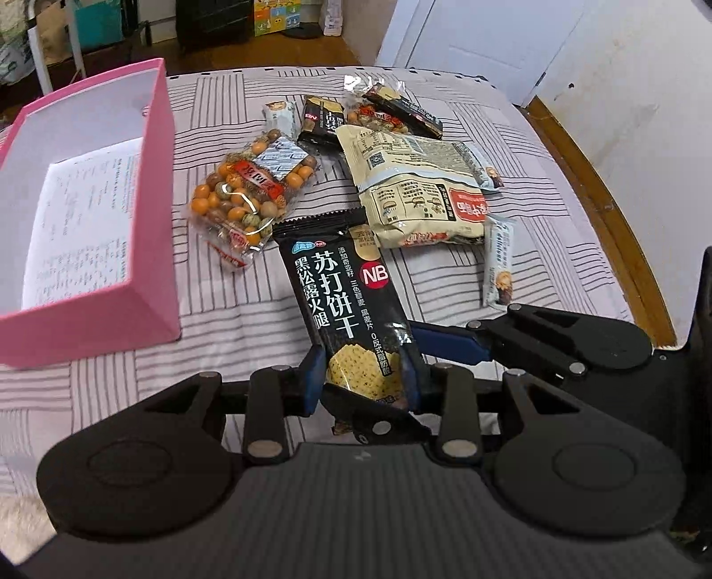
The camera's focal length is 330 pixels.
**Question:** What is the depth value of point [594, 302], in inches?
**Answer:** 15.3 inches

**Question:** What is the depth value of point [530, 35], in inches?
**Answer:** 45.4 inches

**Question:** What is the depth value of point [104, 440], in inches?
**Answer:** 2.0 inches

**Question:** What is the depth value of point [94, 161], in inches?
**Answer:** 12.1 inches

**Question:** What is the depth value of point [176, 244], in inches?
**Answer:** 11.4 inches

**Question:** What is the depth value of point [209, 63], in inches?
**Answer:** 44.4 inches

